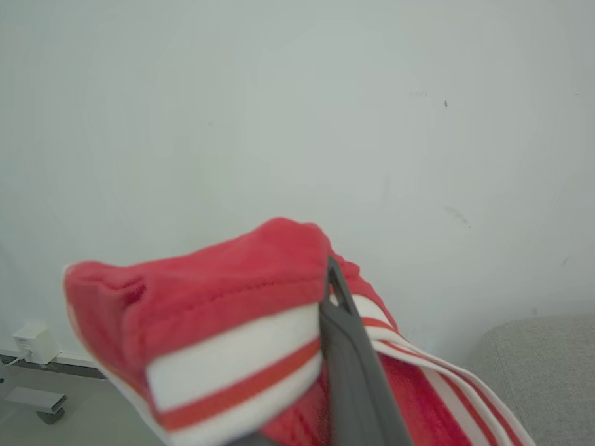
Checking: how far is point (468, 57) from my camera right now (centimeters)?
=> 39.9 centimetres
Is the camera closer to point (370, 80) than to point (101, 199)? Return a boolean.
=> True
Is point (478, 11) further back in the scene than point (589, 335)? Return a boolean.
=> True
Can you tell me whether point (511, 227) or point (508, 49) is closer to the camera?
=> Point (508, 49)
